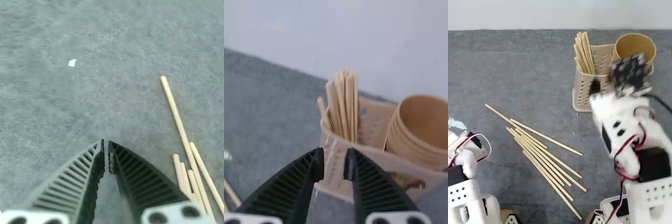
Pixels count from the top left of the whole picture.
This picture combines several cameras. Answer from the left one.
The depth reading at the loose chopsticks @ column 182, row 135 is 22 centimetres.
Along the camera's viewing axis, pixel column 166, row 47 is 25 centimetres out.
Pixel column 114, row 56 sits 23 centimetres from the camera.
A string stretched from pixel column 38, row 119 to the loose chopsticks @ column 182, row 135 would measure 15 centimetres.
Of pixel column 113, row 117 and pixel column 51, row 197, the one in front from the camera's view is pixel column 51, row 197.
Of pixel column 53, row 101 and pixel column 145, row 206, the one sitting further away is pixel column 53, row 101.
